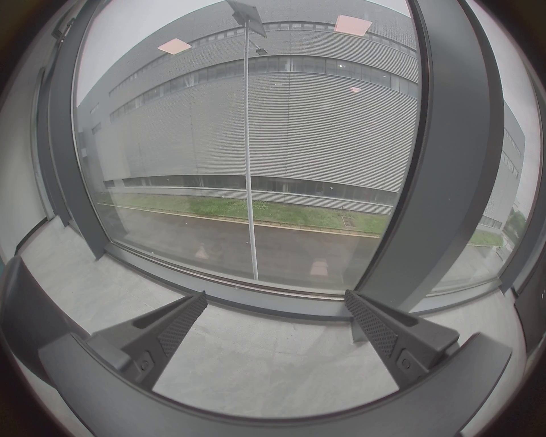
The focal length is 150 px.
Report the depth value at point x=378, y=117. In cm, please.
Roughly 21.7 cm.

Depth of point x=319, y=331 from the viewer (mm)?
Looks like 416 mm.

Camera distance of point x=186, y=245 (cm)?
The camera is 51.0 cm from point x=186, y=245.

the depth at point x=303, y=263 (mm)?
442 mm from the camera.

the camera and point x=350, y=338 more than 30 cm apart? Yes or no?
yes

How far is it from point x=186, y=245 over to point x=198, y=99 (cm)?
I get 47.4 cm.

